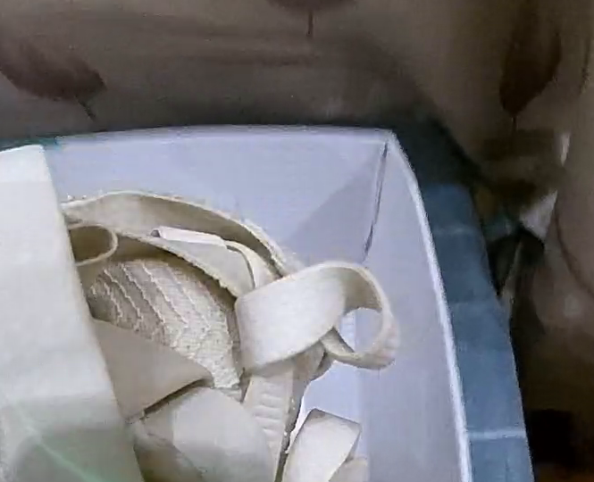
Input: Which sits in front relative to the camera, the spot at pixel (437, 310) or the bundled cream undergarment at (97, 419)?
Output: The bundled cream undergarment at (97, 419).
Input: From the bundled cream undergarment at (97, 419), how far is the spot at pixel (363, 143)? Say it as you would aloud.
Output: Eighteen centimetres.
Input: Tell me the distance from the camera to the spot at pixel (13, 366). Say it as you would aloud.
Output: Seven centimetres.
Input: Along the viewing direction, how far away is the spot at pixel (166, 337)? Say it as you would aloud.
Output: Nine centimetres.
Input: Camera distance of the spot at pixel (179, 412)? Say it as you would aloud.
Output: Nine centimetres.
